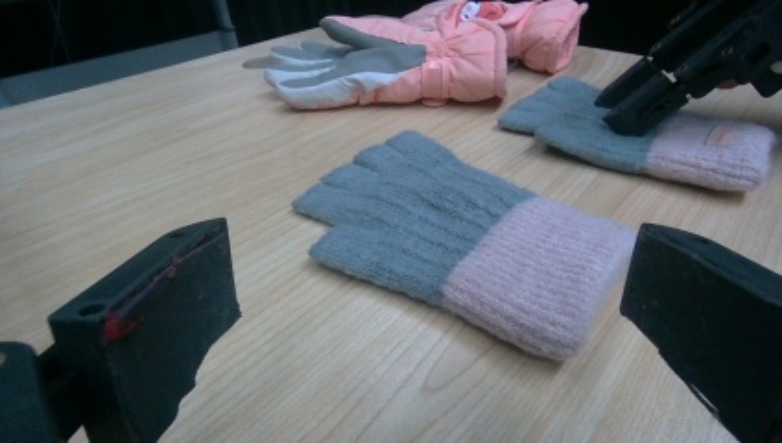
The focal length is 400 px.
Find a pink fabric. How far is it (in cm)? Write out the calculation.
Position in the image: (533, 281)
Endpoints: (481, 239), (602, 303)
Span in pixels = sqrt((602 - 481)^2 + (303 - 239)^2) = 137 px
Real span: about 5.1 cm
Distance = focal length * real span / span in pixels = 400 * 5.1 / 137 = 14.9 cm
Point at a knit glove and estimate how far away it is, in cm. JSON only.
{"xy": [449, 235], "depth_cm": 18.2}
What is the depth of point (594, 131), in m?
0.260
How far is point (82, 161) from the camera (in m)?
0.283
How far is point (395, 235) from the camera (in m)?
0.188
